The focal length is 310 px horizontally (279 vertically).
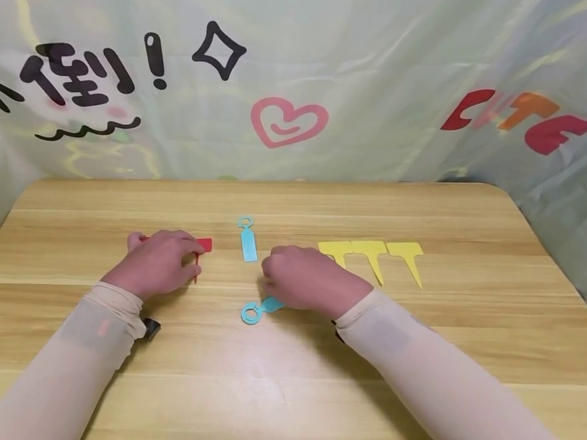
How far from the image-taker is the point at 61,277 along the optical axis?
1.492 ft

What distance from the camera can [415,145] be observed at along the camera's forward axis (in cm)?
61.2

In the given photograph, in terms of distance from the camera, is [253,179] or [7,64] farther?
[253,179]

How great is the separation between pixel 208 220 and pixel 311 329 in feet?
0.92

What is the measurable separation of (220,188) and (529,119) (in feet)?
1.81

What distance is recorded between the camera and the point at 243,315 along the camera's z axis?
0.47 metres

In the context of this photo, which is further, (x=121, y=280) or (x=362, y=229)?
(x=362, y=229)

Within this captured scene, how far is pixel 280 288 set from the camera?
40.7cm

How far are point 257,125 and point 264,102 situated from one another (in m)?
0.05

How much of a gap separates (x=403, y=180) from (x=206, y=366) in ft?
1.81

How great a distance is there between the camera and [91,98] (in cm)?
42.8

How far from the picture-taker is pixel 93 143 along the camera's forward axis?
20.48 inches

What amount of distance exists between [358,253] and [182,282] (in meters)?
0.31

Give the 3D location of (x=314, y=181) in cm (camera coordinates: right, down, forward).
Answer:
(4.1, -9.0, 67.7)

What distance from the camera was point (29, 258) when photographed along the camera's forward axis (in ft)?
1.55

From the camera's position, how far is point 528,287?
22.62 inches

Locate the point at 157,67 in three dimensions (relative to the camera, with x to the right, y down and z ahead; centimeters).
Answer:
(-18.7, -23.5, 41.0)

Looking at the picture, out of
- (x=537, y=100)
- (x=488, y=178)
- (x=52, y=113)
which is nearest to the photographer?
(x=52, y=113)

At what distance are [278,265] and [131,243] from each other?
23.9 centimetres

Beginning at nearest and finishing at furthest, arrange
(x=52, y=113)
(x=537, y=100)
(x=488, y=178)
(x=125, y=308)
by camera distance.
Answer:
1. (x=125, y=308)
2. (x=52, y=113)
3. (x=537, y=100)
4. (x=488, y=178)

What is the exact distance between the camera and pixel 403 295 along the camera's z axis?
0.53 meters

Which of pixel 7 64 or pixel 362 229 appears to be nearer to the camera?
pixel 7 64

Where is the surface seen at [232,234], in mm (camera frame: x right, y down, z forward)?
(-113, 30, 565)
